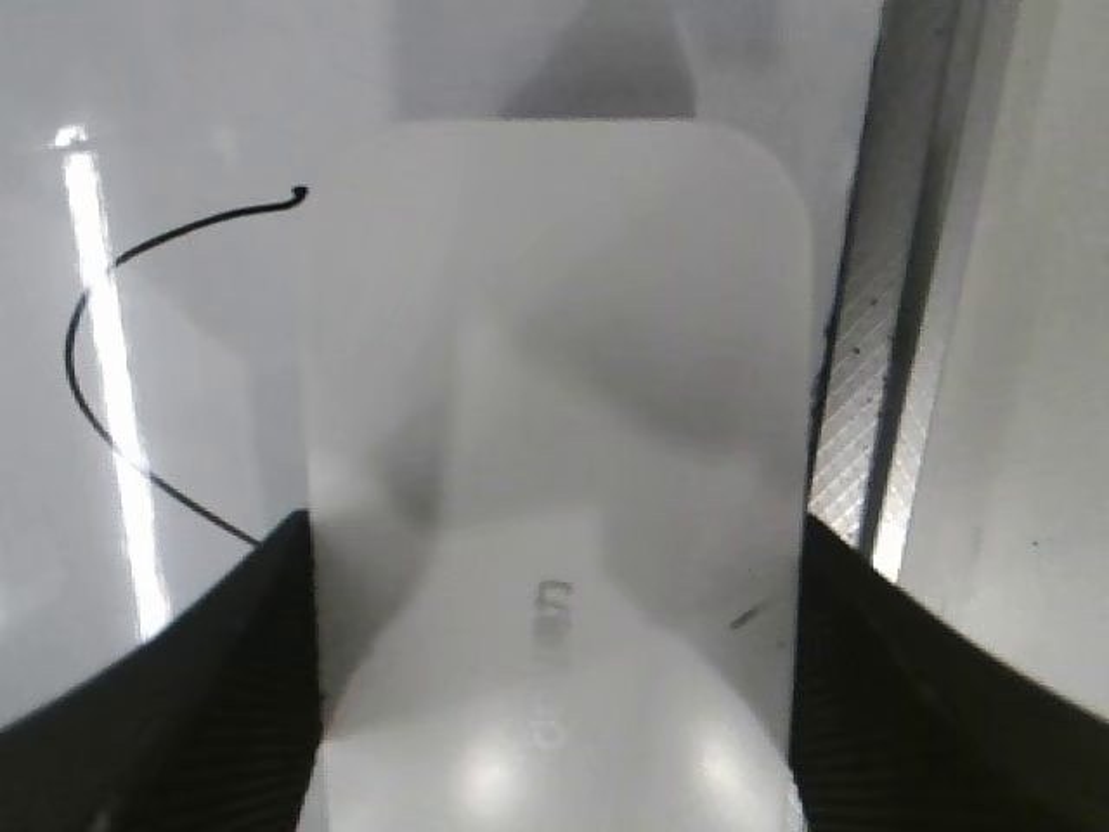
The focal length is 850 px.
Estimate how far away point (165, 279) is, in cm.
14.8
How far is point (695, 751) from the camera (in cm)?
10.8
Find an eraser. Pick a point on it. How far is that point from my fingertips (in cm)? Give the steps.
Where the fingertips would meet: at (550, 562), depth ≈ 12.1 cm
Eraser: at (555, 347), depth ≈ 9.9 cm
Ahead = object depth − fingertip depth = 9.9 − 12.1 = -2.2 cm
Right of the fingertips ≈ 0.1 cm
Down from the fingertips ≈ -3.0 cm
Straight-line distance = √(ahead² + right² + down²) = √((-2.2)² + 0.1² + (-3.0)²) = 3.7 cm
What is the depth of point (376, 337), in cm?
10.0
